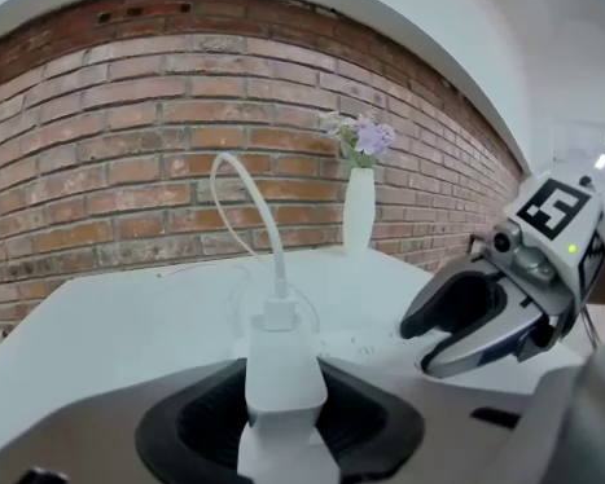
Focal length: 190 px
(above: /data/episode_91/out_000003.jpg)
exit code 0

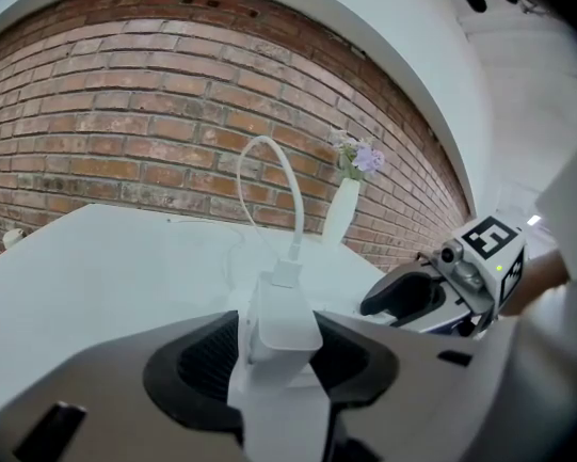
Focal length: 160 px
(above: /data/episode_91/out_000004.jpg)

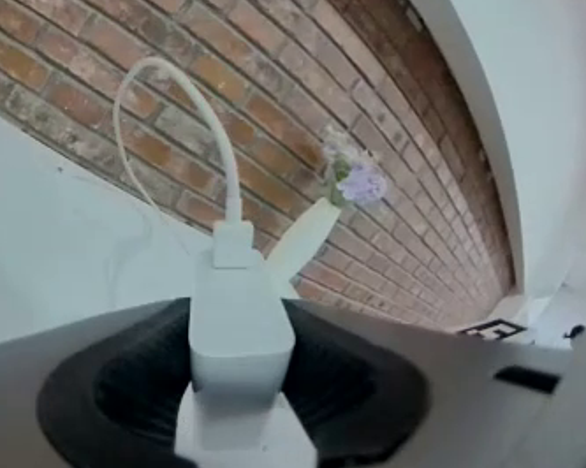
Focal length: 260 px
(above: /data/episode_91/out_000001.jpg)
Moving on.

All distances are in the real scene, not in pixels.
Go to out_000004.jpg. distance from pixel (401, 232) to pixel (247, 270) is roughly 937 millimeters
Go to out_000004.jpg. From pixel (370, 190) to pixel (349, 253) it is 303 millimeters.
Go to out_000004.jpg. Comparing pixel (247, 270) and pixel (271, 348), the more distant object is pixel (247, 270).
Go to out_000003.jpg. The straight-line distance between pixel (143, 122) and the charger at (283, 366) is 493 millimeters.
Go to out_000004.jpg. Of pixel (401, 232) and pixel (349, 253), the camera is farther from pixel (401, 232).
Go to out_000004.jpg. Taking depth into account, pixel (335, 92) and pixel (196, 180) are 506 millimeters apart.
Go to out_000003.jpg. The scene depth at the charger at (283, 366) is 76 millimeters.
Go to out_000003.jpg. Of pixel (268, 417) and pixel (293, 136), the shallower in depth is pixel (268, 417).
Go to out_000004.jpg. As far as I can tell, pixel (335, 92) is 419 millimeters from the camera.
